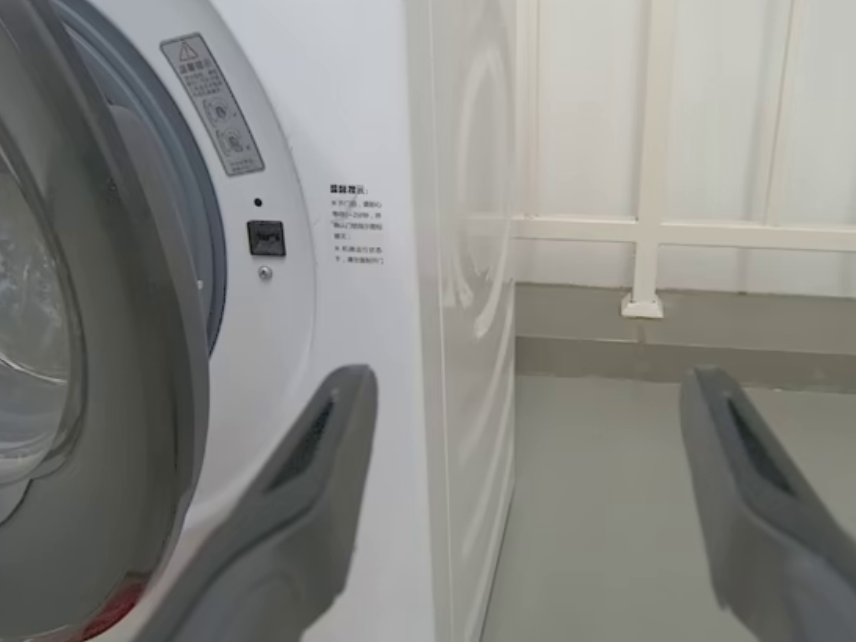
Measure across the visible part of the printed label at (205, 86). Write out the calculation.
Real size ~ 8.4 cm
Edge pixels: (180, 38), (250, 173)
Size in the image = sqrt((250 - 180)**2 + (173 - 38)**2) = 152 px
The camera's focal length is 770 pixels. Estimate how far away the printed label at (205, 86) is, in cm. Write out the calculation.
Depth = focal length * real size / size in the image = 770 * 8.4 / 152 = 42.6 cm
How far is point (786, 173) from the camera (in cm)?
125.7
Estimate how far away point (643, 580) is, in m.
0.808
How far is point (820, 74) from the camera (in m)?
1.204
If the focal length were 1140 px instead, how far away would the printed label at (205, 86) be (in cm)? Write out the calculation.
Depth = focal length * real size / size in the image = 1140 * 8.4 / 152 = 63.0 cm
